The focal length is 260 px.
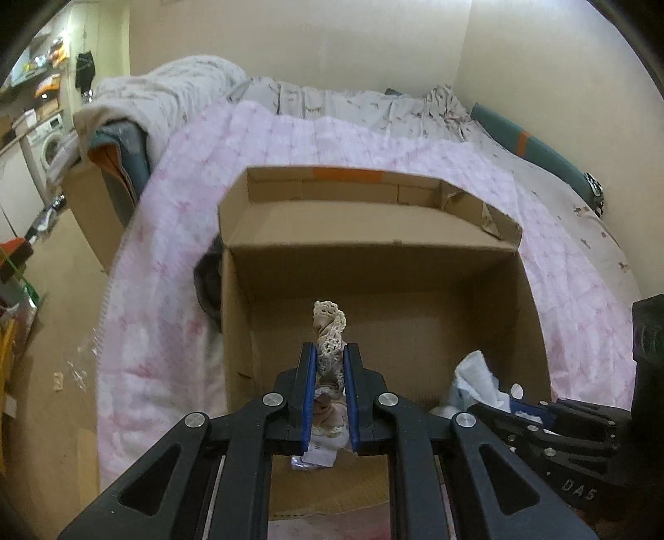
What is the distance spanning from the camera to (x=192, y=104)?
0.46 m

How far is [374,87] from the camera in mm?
1221

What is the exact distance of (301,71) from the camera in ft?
3.59

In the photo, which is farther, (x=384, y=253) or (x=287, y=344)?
(x=287, y=344)

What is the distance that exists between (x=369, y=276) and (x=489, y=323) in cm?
16.8

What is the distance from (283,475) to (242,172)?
1.036 feet

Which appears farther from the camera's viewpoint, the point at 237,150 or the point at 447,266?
the point at 237,150

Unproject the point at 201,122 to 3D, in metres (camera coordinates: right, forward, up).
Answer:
(-0.302, 0.464, 0.381)

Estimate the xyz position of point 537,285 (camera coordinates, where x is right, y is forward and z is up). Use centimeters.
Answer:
(37.2, 34.4, -0.5)

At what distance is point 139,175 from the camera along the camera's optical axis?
318 millimetres

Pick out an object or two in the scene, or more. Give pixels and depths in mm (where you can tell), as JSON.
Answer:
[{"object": "open cardboard box", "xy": [374, 233], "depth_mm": 196}, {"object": "beige lace scrunchie", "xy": [329, 327]}, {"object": "heaped duvet", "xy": [166, 100], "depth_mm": 351}, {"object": "dark garment", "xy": [208, 283], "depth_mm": 260}]

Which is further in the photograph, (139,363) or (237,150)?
(237,150)

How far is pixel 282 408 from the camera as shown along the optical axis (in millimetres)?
71

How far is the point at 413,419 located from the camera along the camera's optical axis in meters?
0.06

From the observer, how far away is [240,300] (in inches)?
7.86

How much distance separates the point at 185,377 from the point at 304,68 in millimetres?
1580

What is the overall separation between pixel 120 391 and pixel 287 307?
0.22 metres

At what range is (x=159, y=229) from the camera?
295mm
